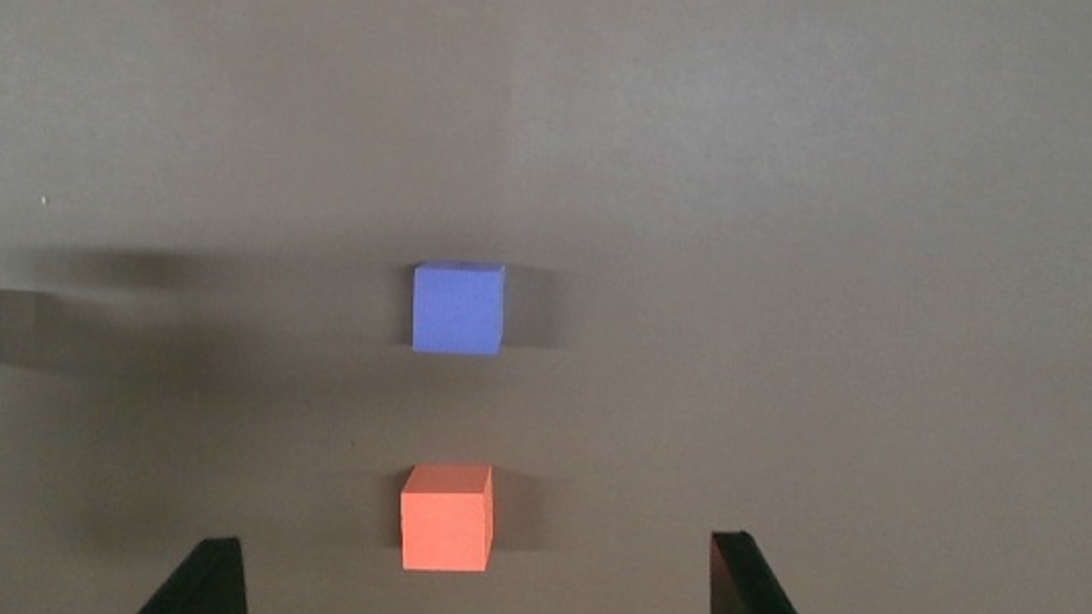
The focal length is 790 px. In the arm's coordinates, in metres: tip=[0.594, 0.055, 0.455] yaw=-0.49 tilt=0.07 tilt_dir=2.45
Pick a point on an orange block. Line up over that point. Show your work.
Orange block: pixel (446, 516)
Spot straight below the gripper: (554, 276)
Error right in the picture ≈ -0.079 m
Error up in the picture ≈ -0.170 m
Picture right, in the arm's axes = (cos(yaw), sin(yaw)) = (cos(-0.49), sin(-0.49)) = (0.882, -0.471)
Picture up, in the arm's axes = (-sin(yaw), cos(yaw)) = (0.471, 0.882)
Move = error right × picture right + error up × picture up = -0.079 × (0.882, -0.471) + (-0.170) × (0.471, 0.882) = (-0.150, -0.113) m
Target = tip + move = (0.594, 0.055) + (-0.150, -0.113) = (0.444, -0.058) m
Distance to move = √((-0.150)² + (-0.113)²) = 0.188 m
Lined up before the move (within 0.02 m)? 0.188 ≥ 0.02, so no
